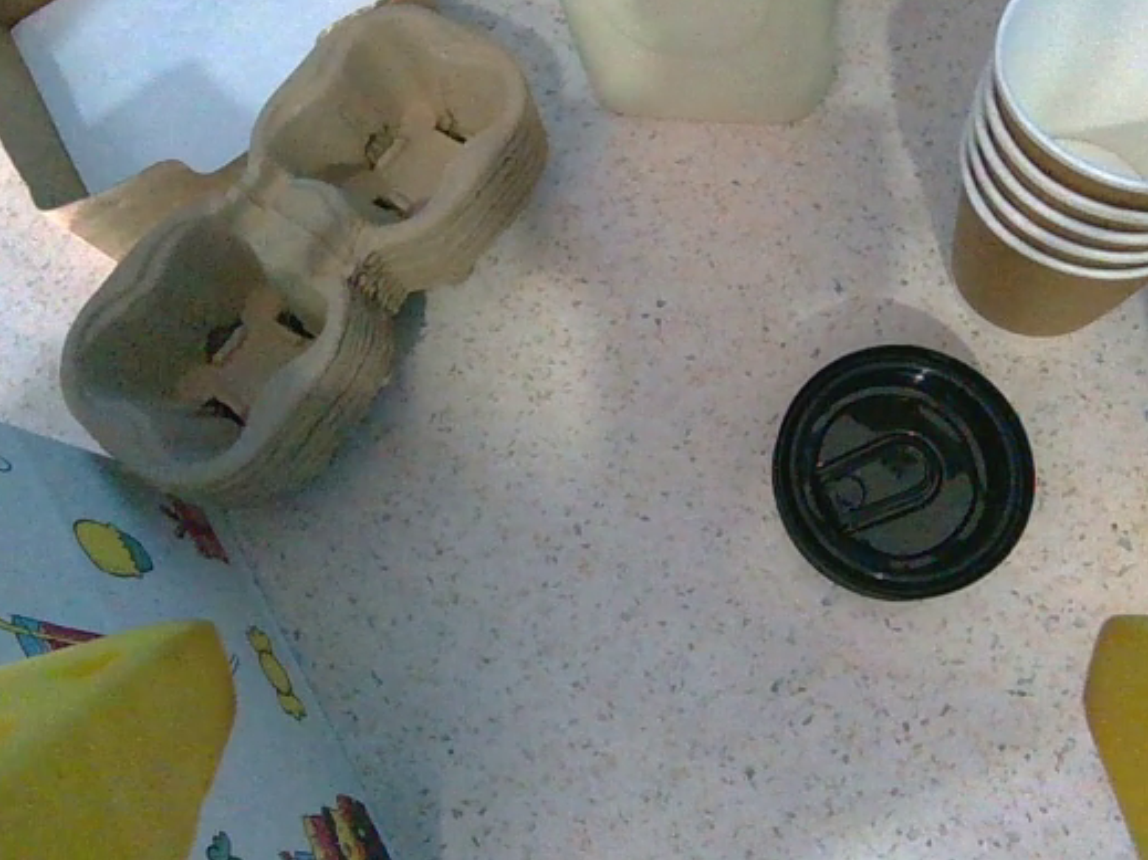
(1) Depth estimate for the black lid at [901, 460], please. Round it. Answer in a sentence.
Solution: The depth of the black lid at [901, 460] is 32cm.
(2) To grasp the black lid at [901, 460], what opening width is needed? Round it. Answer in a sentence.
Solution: A grasp on the black lid at [901, 460] requires a jaw opening of about 9cm.
